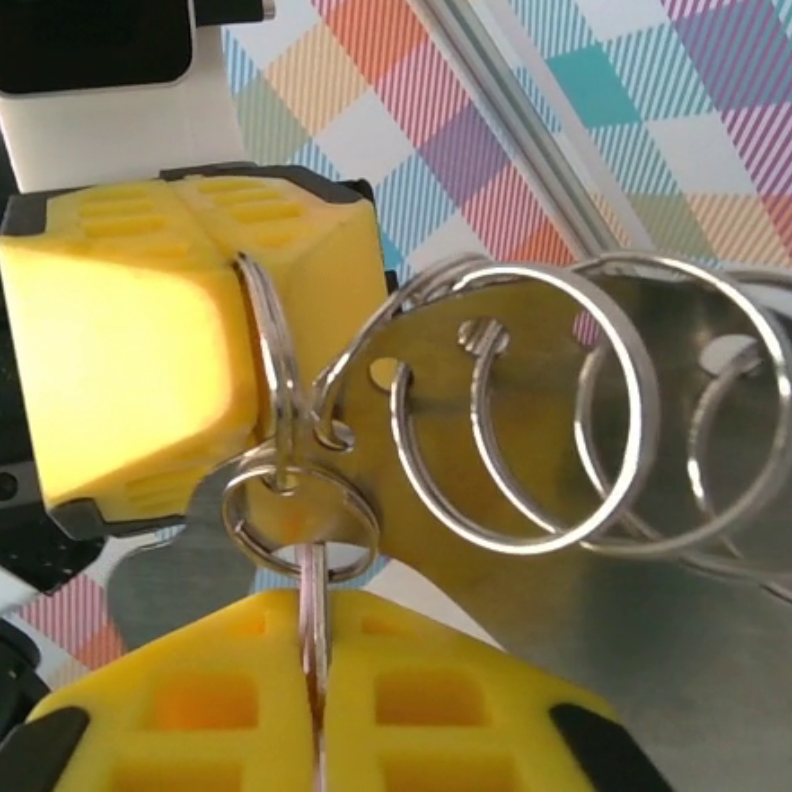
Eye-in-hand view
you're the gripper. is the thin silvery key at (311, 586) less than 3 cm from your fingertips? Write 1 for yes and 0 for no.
1
